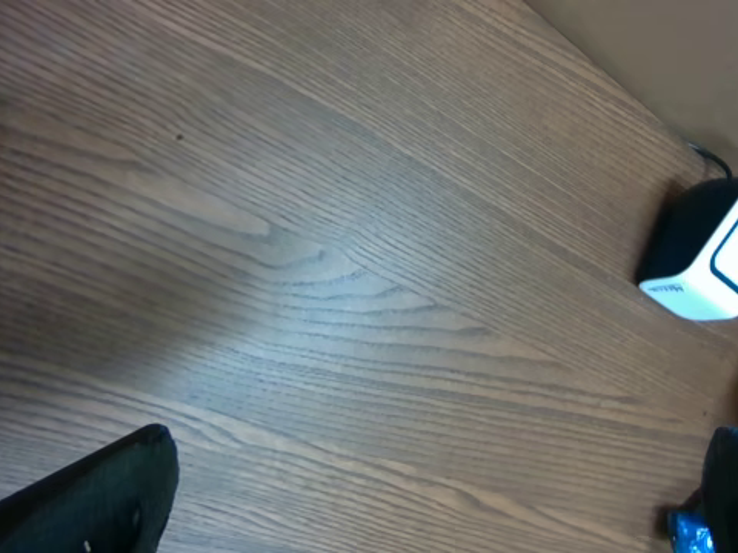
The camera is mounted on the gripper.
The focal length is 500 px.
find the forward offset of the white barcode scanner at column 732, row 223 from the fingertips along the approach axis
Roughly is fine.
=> approximately 0.32 m
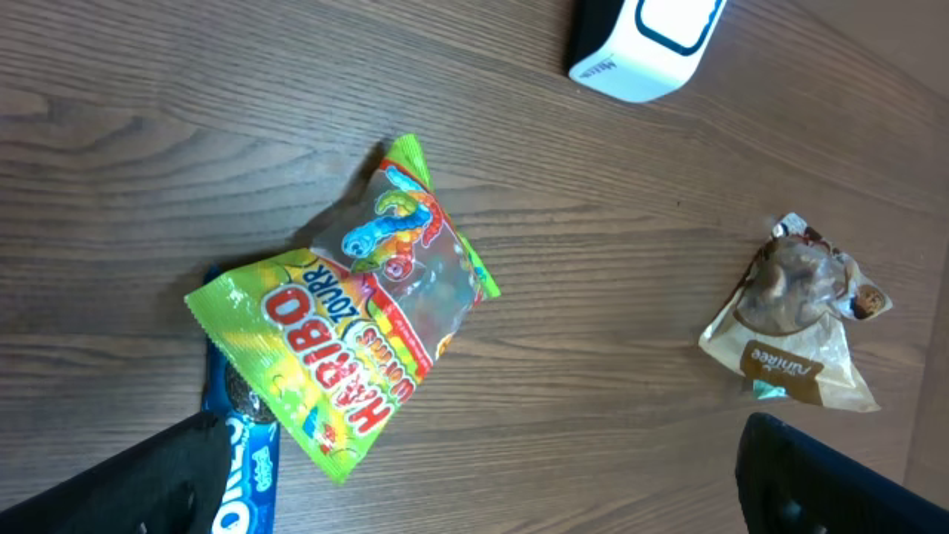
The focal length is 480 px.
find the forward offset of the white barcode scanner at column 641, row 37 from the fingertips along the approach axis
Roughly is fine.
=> approximately 0.31 m
